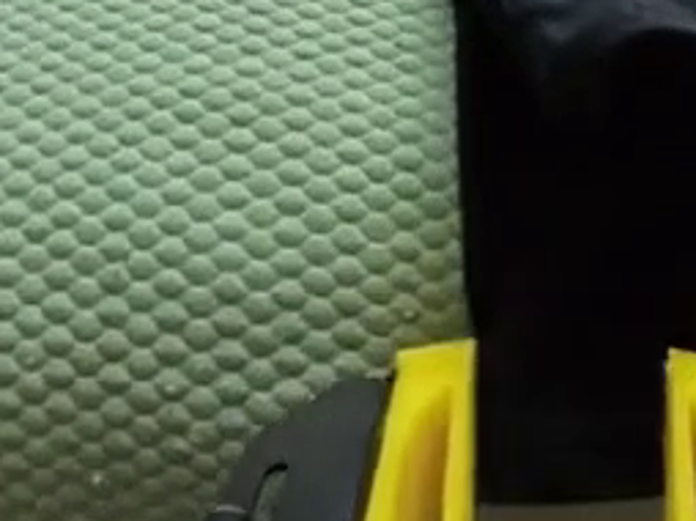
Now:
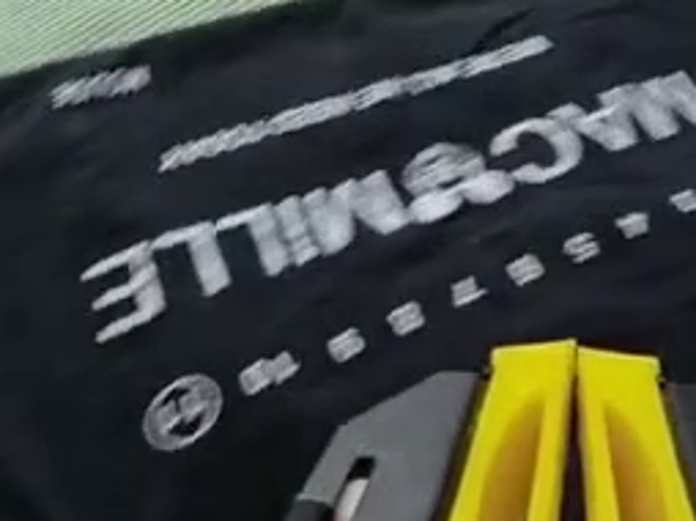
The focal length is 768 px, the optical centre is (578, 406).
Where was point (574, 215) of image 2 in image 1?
out of view
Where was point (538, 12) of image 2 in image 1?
out of view
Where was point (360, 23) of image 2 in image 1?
out of view
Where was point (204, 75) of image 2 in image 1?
out of view
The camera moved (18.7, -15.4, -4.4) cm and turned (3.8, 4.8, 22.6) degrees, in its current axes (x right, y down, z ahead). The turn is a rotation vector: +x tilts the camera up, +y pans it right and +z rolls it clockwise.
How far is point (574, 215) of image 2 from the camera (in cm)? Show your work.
Same point in image 1: out of view, so can't triangulate
Estimated depth ~ 36.2 cm
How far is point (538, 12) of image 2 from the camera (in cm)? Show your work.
Same point in image 1: out of view, so can't triangulate
Estimated depth ~ 42.3 cm
